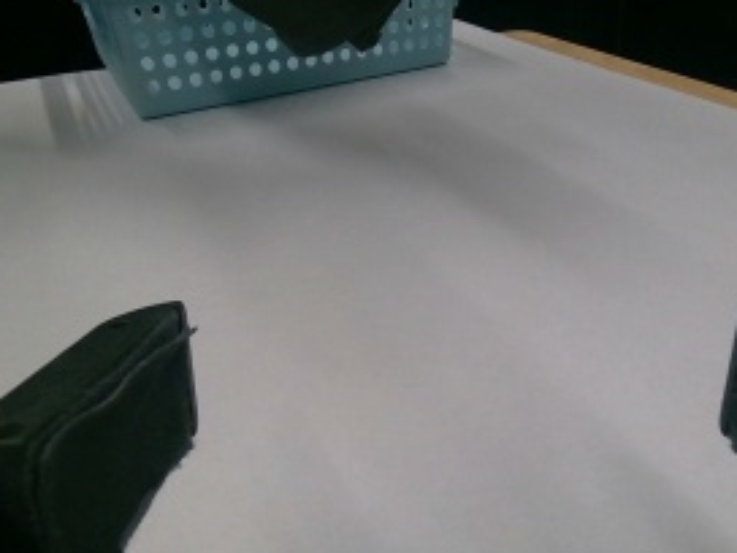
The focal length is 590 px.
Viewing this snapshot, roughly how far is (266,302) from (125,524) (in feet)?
0.594

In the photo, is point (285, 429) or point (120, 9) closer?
point (285, 429)

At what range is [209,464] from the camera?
0.617ft

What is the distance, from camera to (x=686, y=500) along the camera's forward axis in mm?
167

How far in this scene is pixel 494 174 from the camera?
34.4cm

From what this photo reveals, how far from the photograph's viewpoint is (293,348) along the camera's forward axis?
0.230 m

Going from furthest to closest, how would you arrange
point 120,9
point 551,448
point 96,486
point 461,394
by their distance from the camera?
point 120,9, point 461,394, point 551,448, point 96,486

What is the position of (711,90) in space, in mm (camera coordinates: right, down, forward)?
(295, -160, 488)

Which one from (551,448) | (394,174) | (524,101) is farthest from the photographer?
(524,101)

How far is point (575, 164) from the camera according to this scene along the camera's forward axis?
35.1 centimetres

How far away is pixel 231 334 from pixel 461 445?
0.103m

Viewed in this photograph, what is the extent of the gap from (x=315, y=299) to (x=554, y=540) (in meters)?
0.136

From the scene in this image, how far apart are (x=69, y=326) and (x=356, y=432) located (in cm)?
13.2

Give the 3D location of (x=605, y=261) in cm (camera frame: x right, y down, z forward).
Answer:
(11.1, -0.7, 26.8)

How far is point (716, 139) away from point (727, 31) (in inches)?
52.19

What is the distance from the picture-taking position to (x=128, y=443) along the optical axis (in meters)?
0.074

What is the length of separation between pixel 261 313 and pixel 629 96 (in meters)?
0.349

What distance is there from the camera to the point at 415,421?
7.77 inches

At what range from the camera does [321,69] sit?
468 millimetres

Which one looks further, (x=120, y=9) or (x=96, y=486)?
(x=120, y=9)

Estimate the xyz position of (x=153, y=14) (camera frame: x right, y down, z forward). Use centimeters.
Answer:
(-14.1, -17.2, 39.9)

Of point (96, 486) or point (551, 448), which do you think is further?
point (551, 448)

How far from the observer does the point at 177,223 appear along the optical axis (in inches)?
12.24
